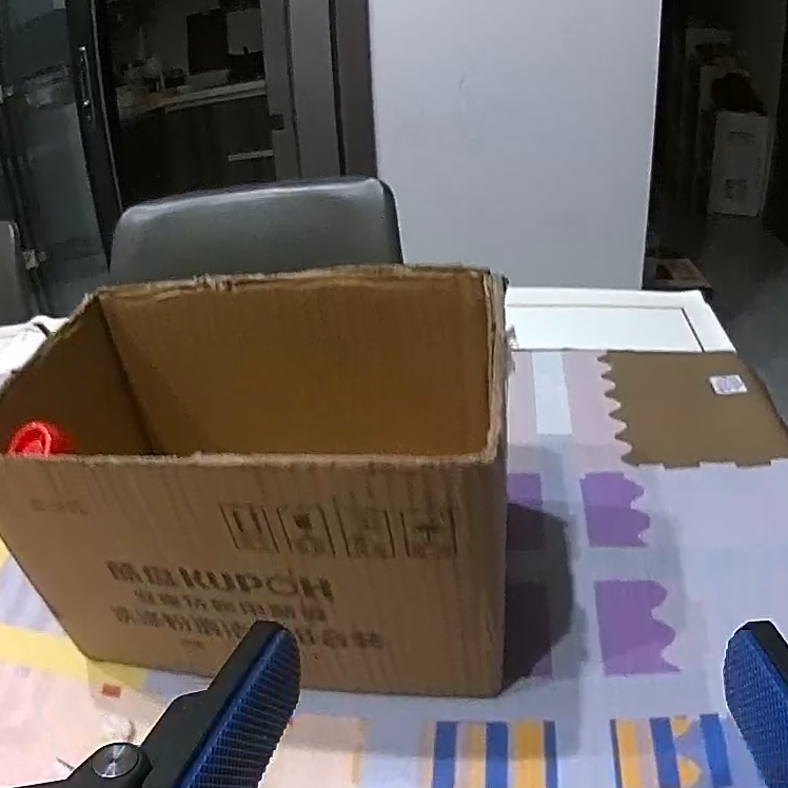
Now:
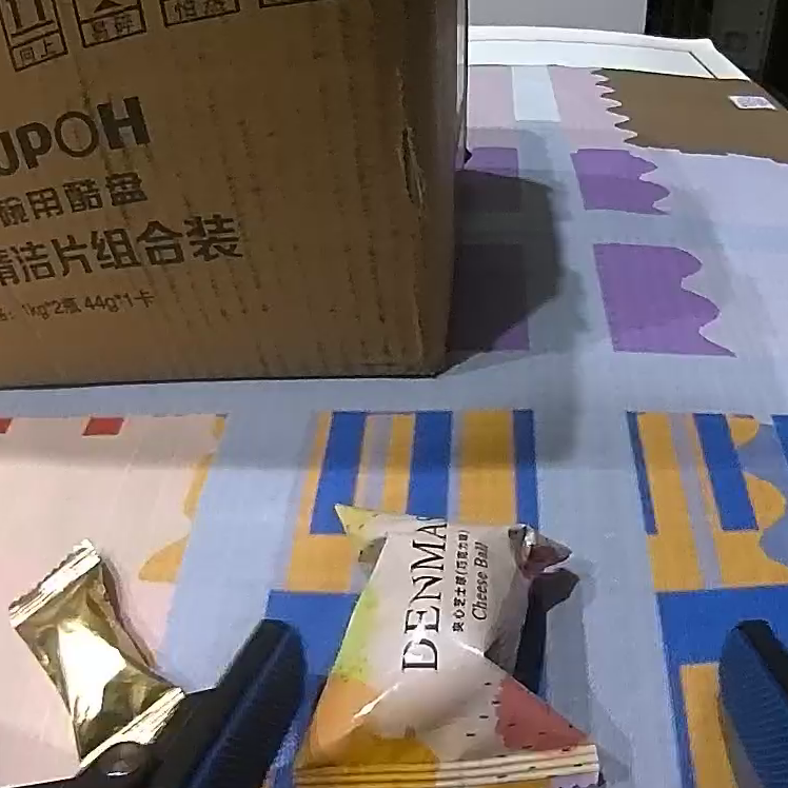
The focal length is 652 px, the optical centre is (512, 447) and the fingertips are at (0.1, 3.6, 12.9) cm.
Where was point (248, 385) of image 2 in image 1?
[378, 698]
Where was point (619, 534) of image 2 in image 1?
out of view
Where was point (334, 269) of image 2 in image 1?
[440, 657]
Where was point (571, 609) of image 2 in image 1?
out of view
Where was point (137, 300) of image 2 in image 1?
[310, 656]
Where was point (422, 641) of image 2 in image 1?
out of view
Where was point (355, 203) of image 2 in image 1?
[456, 635]
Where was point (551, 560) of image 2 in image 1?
out of view
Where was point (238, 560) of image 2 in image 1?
out of view
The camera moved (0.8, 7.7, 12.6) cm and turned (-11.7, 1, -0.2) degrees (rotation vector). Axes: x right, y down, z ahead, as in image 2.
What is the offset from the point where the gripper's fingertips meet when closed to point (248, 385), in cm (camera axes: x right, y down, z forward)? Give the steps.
Same point in image 1: (378, 698)
Lens distortion: too large to triangulate
Depth ≈ 18.2 cm
Right of the camera ≈ -7.9 cm
Down from the camera ≈ -1.9 cm
Offset = (right, down, depth) - fingertips = (-7.9, -1.9, 18.2) - (0.1, 3.6, 12.9) = (-8.0, -5.5, 5.3) cm
Between the fingers? no
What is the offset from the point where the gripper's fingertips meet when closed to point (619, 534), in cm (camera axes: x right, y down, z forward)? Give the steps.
Same point in image 1: out of view, so can't triangulate
Depth ≈ 15.1 cm
Right of the camera = (x - centre x) · depth / focal length = (619 - 512) · 15.1 / 652 = 2.5 cm
Down from the camera = (y - centre y) · depth / focal length = (534 - 447) · 15.1 / 652 = 2.0 cm
Offset = (right, down, depth) - fingertips = (2.5, 2.0, 15.1) - (0.1, 3.6, 12.9) = (2.4, -1.6, 2.2) cm
Between the fingers? no
